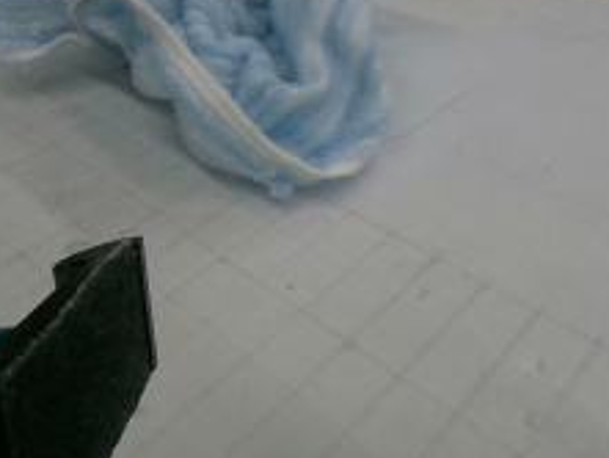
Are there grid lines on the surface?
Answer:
Yes, the pale surface has grid lines on it.
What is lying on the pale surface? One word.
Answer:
Towel
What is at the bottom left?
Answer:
It is a dark gripper finger.
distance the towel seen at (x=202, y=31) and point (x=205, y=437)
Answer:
17.1 centimeters
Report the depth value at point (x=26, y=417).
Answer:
6.6 centimeters
